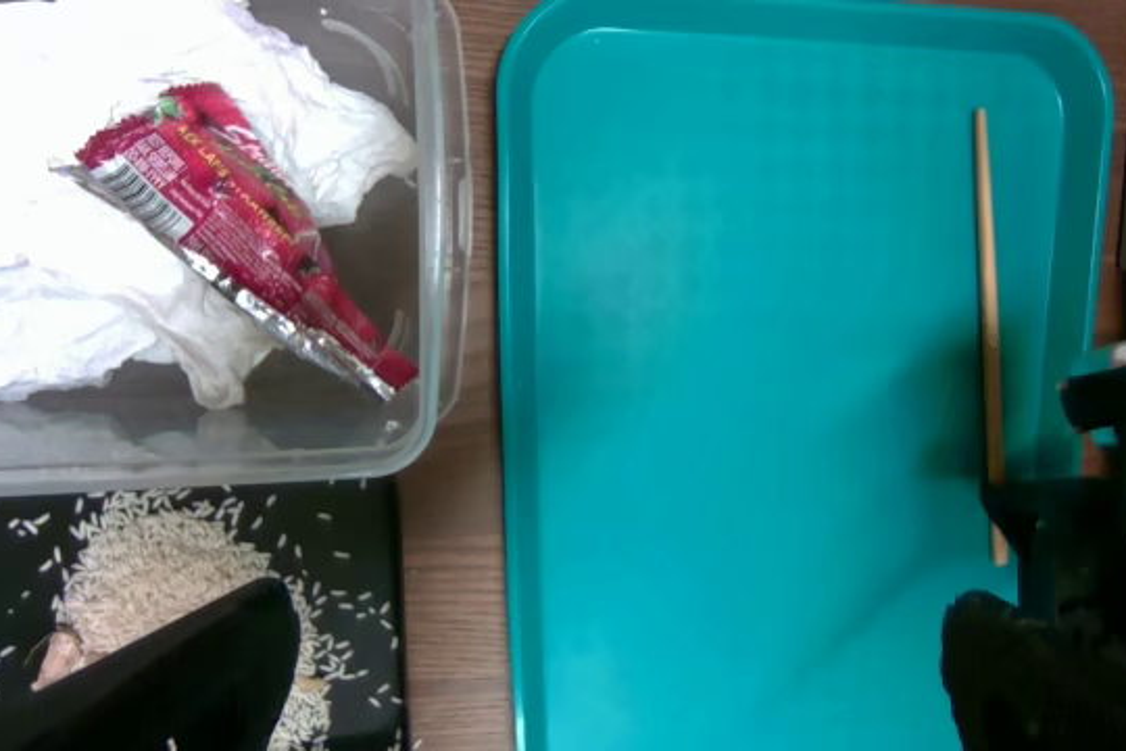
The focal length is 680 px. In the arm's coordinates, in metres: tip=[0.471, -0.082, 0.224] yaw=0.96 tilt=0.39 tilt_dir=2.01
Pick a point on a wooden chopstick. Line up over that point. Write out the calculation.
Wooden chopstick: pixel (981, 115)
Going straight down, the gripper lands at: (524, 393)
Gap right in the picture ≈ 0.226 m
Gap up in the picture ≈ 0.136 m
Picture right, in the arm's axes = (cos(yaw), sin(yaw)) = (cos(0.96), sin(0.96)) = (0.574, 0.819)
Picture up, in the arm's axes = (-sin(yaw), cos(yaw)) = (-0.819, 0.574)
Move = gap right × picture right + gap up × picture up = 0.226 × (0.574, 0.819) + 0.136 × (-0.819, 0.574) = (0.018, 0.263) m
Goal = tip + move = (0.471, -0.082) + (0.018, 0.263) = (0.489, 0.181) m
Distance to move = √(0.018² + 0.263²) = 0.264 m
Already lined up (within 0.02 m)? 0.264 ≥ 0.02, so no
